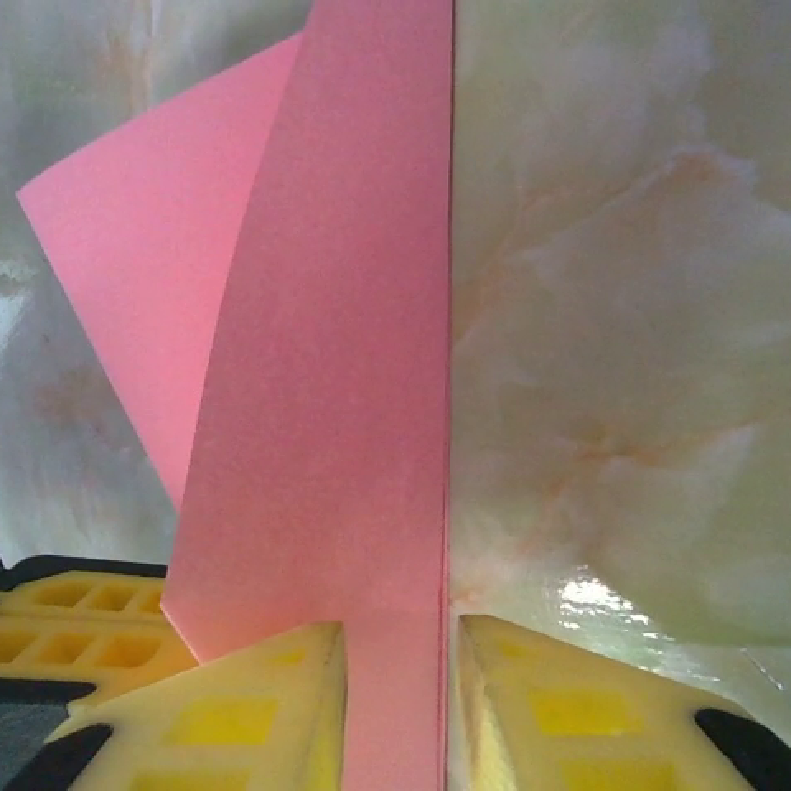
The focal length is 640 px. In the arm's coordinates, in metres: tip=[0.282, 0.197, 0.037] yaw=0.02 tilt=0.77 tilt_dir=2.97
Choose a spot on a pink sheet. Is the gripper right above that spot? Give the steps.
Pink sheet: pixel (335, 412)
Going straight down, the gripper lands at: (502, 574)
Offset right in the image ≈ -0.026 m
Offset up in the image ≈ 0.027 m
Image right, in the arm's axes = (cos(yaw), sin(yaw)) = (cos(0.02), sin(0.02)) = (1.000, 0.020)
Image up, in the arm's axes = (-sin(yaw), cos(yaw)) = (-0.020, 1.000)
Move = offset right × image right + offset up × image up = -0.026 × (1.000, 0.020) + 0.027 × (-0.020, 1.000) = (-0.027, 0.026) m
Target = tip + move = (0.282, 0.197) + (-0.027, 0.026) = (0.255, 0.223) m
Length of the move = √((-0.027)² + 0.026²) = 0.037 m
Lined up (within 0.02 m)? 0.037 ≥ 0.02, so no
